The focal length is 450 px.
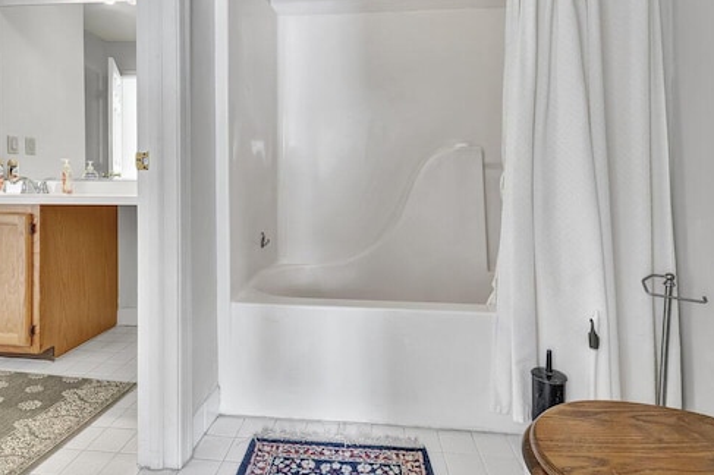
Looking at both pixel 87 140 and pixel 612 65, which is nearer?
pixel 612 65

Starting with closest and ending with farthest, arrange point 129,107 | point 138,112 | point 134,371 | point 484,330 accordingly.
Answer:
1. point 138,112
2. point 484,330
3. point 134,371
4. point 129,107

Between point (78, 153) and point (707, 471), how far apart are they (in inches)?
120

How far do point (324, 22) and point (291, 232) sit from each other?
1201mm

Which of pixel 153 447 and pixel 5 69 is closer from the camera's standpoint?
pixel 153 447

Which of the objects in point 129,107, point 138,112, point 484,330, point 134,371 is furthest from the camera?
point 129,107

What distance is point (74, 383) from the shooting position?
1983 millimetres

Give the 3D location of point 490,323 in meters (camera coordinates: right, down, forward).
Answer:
(0.47, 0.30, 1.62)

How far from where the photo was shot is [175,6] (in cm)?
129

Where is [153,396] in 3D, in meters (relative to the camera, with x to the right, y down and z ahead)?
(-0.64, 0.49, 1.39)

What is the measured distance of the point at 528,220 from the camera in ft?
4.62

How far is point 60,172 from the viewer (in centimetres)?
268

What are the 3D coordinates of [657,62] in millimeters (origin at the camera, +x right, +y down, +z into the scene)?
(897, -526, 1383)

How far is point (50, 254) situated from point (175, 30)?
5.02 ft

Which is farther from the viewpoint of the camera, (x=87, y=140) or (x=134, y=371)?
(x=87, y=140)

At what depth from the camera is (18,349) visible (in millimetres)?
2156

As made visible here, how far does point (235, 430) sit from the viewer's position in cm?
165

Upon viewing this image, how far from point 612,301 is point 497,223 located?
1.15 metres

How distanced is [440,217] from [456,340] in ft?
2.93

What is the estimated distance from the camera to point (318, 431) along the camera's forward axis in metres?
1.65

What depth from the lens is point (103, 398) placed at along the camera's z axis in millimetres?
1859

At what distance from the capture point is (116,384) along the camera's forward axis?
1.99 metres

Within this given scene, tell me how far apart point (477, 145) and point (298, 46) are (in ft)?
3.77
